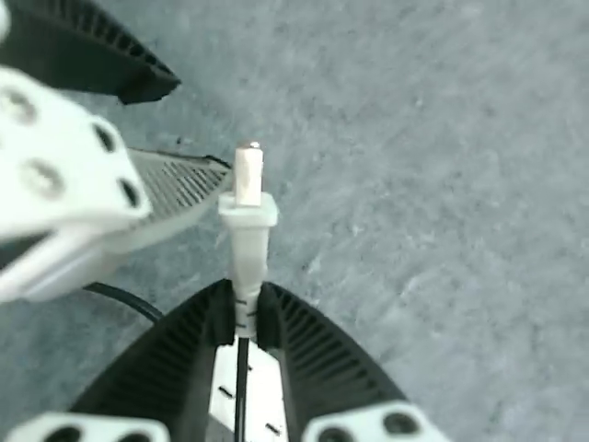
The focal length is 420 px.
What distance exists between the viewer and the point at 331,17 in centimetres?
28.6

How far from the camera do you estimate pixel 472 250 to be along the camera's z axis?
0.238 m

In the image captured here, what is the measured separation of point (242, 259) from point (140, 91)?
0.077m

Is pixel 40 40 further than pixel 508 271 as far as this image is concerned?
No

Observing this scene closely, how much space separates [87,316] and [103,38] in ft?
0.413

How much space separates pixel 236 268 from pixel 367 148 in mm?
156

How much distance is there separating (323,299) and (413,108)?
0.139 meters

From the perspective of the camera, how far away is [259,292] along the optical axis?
0.412 feet

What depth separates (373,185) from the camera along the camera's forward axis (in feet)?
0.799

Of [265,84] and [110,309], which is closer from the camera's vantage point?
[110,309]

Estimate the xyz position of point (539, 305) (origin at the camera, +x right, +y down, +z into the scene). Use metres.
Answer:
(0.138, 0.049, 0.231)

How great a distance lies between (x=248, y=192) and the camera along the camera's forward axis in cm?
11.0

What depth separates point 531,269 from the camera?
0.782ft

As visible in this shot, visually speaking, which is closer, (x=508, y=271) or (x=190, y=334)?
(x=190, y=334)

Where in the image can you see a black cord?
(241, 388)

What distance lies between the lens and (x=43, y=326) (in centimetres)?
19.2

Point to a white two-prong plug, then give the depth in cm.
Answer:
[247, 216], 11.0 cm

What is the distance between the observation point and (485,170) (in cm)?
25.8

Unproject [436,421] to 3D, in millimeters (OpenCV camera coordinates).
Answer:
(71, 98, 202)
